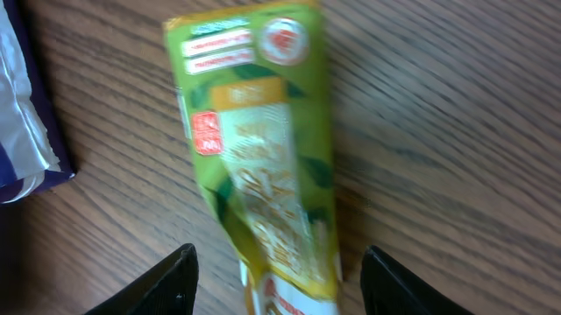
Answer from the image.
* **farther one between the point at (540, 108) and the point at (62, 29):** the point at (62, 29)
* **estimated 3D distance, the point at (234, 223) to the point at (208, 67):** 2.3 in
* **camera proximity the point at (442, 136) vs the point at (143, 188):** the point at (442, 136)
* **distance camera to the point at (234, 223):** 4.3 in
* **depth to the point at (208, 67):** 3.8 in
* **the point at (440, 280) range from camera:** 5.6 in
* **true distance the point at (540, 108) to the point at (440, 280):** 3.6 in
